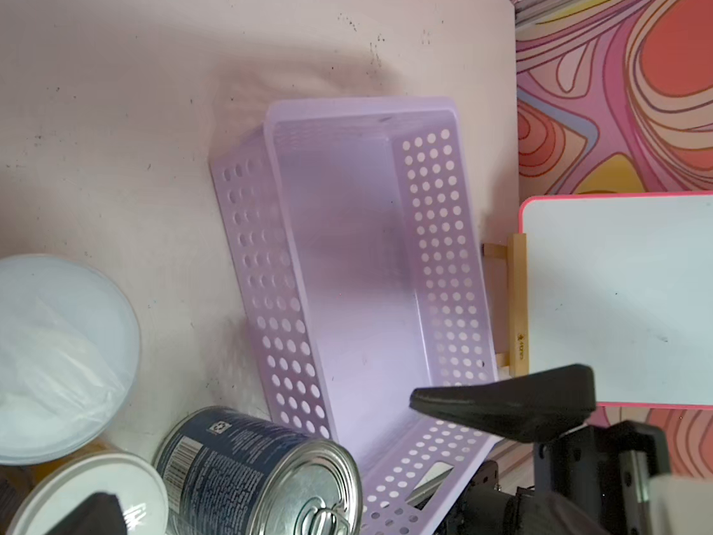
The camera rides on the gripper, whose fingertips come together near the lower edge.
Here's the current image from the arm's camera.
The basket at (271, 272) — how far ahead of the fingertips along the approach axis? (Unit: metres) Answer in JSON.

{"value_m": 0.195}

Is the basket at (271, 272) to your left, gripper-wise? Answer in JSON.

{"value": true}

